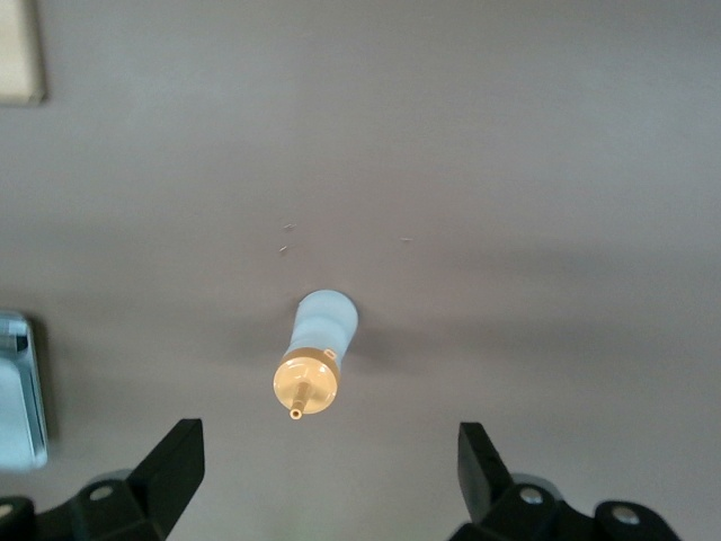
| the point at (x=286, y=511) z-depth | 58.7 centimeters |
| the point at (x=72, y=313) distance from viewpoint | 52.4 centimeters |
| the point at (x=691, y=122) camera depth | 44.0 centimeters |
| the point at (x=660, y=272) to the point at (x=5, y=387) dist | 76.9 centimeters |
